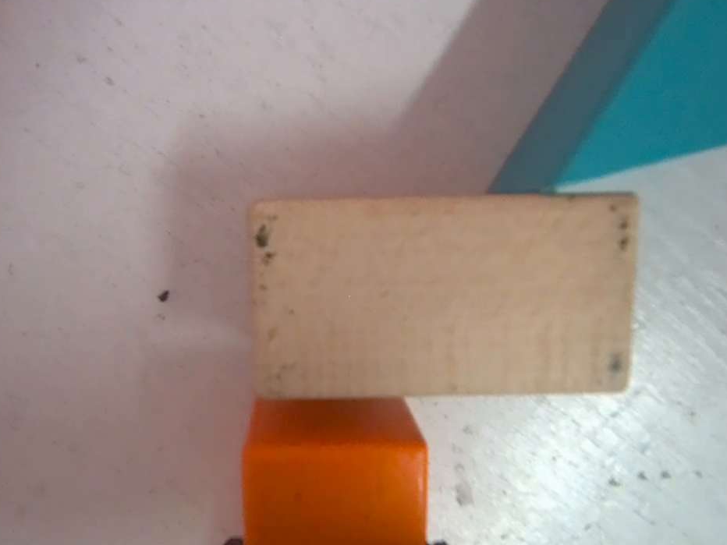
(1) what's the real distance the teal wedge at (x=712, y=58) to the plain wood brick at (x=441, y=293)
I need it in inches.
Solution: 1.9 in
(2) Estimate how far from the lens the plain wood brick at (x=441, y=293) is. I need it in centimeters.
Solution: Approximately 8.0 cm.
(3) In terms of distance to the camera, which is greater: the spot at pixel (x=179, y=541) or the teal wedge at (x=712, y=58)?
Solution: That's the spot at pixel (x=179, y=541).
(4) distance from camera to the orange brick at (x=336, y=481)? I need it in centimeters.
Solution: Its depth is about 8.1 cm.
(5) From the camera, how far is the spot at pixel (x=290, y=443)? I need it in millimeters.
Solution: Approximately 80 mm.
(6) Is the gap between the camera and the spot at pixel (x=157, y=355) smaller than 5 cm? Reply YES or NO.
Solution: NO
